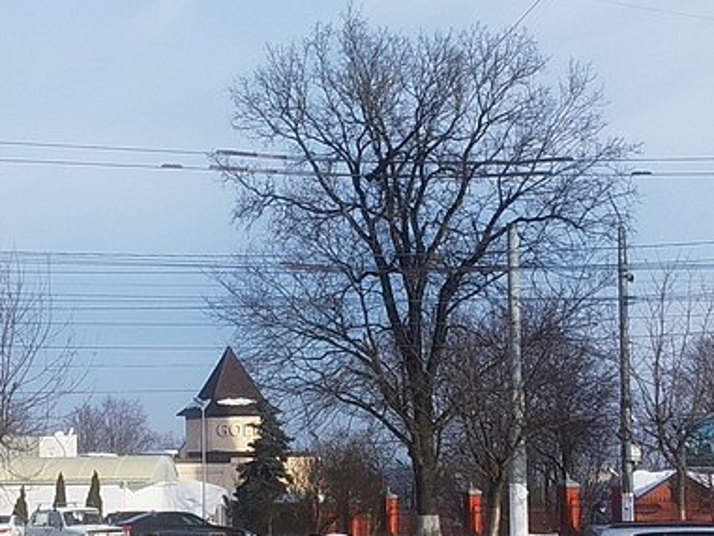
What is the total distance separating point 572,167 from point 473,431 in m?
7.44

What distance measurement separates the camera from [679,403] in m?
72.8

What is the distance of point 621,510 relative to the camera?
1684 inches

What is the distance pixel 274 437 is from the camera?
209 ft

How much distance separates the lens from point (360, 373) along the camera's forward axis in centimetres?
4337

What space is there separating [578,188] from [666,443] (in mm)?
15102

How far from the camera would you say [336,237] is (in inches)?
1749

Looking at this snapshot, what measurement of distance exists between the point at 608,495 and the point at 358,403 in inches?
734

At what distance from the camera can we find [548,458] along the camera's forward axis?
61.1 m

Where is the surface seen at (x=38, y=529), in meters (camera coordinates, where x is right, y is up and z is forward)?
(-10.35, -8.50, 53.94)

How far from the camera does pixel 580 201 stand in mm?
43349

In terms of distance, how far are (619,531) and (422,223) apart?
2601cm

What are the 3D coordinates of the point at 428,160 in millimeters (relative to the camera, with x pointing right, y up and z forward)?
(1851, 2863, 44559)

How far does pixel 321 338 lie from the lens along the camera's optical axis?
4324cm

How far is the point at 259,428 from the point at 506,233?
960 inches

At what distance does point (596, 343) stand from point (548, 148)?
19.9 feet

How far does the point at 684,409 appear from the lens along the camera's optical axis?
7417 centimetres

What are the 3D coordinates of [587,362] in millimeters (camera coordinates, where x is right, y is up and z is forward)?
(6096, -2503, 45871)
